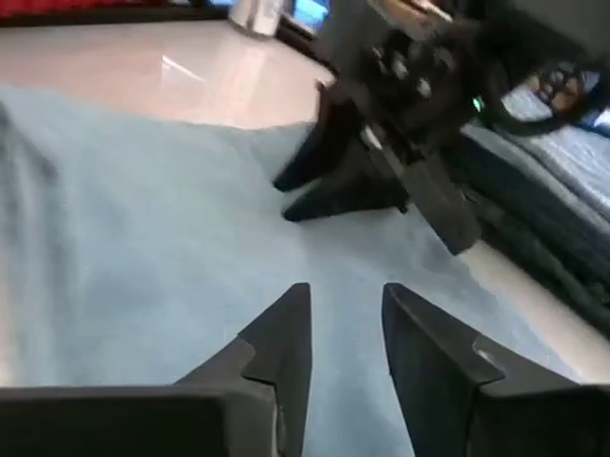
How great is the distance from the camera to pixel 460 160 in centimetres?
40.3

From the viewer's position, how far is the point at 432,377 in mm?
72

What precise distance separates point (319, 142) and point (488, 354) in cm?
23.0

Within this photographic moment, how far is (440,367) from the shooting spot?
0.07 metres

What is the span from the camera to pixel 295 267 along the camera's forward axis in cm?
25.1

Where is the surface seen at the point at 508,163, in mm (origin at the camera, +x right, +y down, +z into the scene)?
(186, -60, 373)

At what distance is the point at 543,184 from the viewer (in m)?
0.36

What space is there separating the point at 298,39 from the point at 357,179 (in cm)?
50.2

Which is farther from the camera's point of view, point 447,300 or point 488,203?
point 488,203

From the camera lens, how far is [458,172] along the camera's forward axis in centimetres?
41.2

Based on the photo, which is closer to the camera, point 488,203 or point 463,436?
point 463,436

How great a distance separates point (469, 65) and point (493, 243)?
9.88 inches

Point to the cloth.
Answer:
[153,241]

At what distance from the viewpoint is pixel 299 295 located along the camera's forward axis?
0.10 meters

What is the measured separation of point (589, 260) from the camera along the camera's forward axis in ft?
1.21

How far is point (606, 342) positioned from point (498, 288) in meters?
0.11

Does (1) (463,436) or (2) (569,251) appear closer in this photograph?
(1) (463,436)

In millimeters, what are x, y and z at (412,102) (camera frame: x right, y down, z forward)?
(59, -70, 227)
